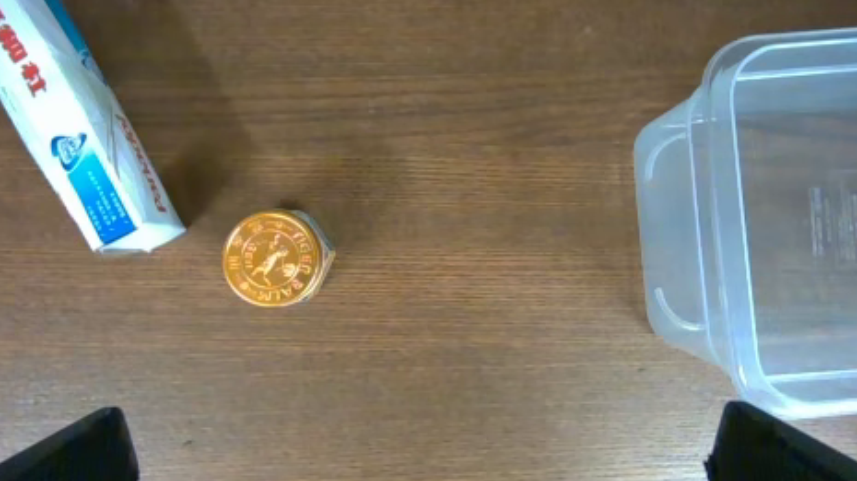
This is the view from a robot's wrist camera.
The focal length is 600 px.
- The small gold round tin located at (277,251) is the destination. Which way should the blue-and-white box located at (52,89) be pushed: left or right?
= right
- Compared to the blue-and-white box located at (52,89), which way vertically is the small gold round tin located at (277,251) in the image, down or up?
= down
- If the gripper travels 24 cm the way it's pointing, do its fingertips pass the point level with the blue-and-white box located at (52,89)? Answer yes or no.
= Yes.
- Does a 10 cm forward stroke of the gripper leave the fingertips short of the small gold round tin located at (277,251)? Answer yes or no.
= Yes.
